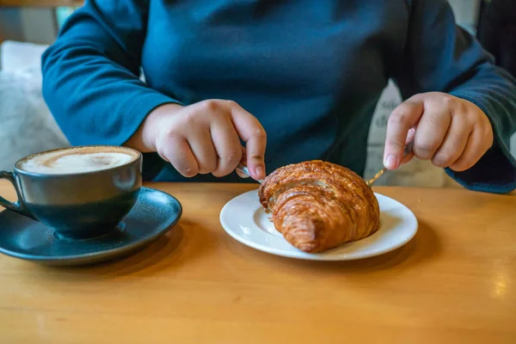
Along the camera's viewing axis, the cappuccino is 52.7 cm out.
Along the camera's viewing axis, the white ceramic plate is 50.8 cm out.
Relative to the camera, the croissant sits at a depth of 50.4 cm.
Measured from the camera, the closer of the point at (x=77, y=279) and the point at (x=334, y=22) is the point at (x=77, y=279).
From the viewpoint of this photo, the point at (x=101, y=116) is 68.5 cm away.
The point at (x=356, y=41) lies at roughly 76.5 cm from the camera.
